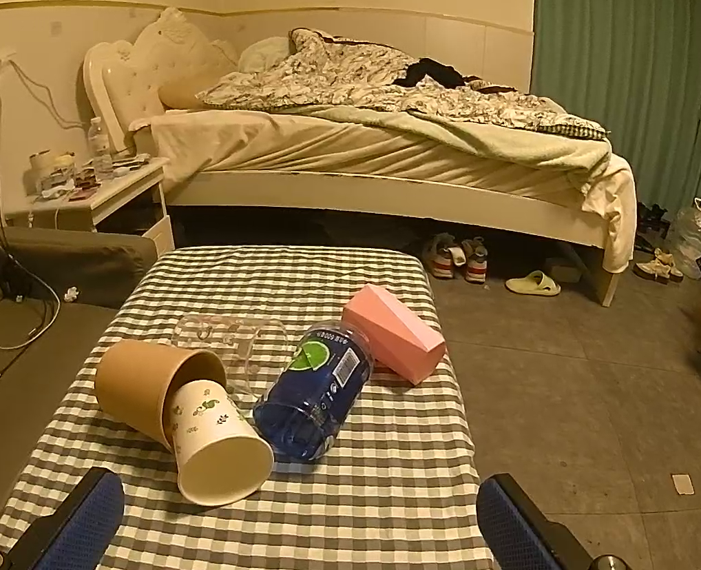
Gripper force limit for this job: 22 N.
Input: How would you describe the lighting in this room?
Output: Dim, with a warm yellowish tint
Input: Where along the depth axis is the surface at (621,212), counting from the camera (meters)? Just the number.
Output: 1.365
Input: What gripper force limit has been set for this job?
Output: 22 N
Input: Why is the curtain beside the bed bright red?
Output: The curtain beside the bed is not red; it is green.
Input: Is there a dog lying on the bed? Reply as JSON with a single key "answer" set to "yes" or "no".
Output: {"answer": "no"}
